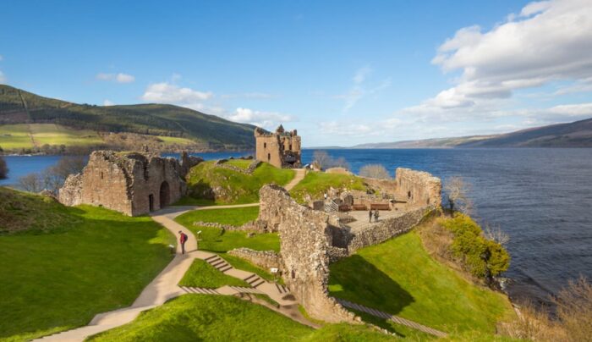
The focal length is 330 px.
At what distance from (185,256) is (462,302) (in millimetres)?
24074

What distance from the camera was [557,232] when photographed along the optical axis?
54.8 m

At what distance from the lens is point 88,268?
68.4 feet

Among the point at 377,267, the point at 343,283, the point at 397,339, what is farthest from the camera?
the point at 377,267

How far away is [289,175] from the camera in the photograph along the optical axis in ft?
196

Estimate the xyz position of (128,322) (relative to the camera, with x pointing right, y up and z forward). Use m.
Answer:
(-7.29, -6.56, 14.46)

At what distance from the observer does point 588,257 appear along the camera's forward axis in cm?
4444

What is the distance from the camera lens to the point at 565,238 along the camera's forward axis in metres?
52.0

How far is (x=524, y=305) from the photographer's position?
32.4 meters

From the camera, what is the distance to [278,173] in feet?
195

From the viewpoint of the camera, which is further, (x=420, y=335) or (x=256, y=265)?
(x=256, y=265)

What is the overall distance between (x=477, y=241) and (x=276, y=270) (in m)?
24.1

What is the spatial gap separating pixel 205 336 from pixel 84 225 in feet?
74.3

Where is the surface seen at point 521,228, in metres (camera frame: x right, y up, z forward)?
(38.86, -9.84, 57.41)

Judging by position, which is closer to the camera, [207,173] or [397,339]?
[397,339]

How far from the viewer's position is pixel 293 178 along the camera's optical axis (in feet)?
194

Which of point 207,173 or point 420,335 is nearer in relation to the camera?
point 420,335

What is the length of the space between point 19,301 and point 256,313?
10.9m

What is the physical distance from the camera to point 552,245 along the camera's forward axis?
49.3 meters

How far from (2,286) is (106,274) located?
17.2 ft

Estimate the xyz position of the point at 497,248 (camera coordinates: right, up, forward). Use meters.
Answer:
(21.70, -8.32, 35.81)

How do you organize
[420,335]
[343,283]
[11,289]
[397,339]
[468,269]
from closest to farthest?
[397,339] → [11,289] → [420,335] → [343,283] → [468,269]

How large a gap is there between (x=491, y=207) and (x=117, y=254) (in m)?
72.9
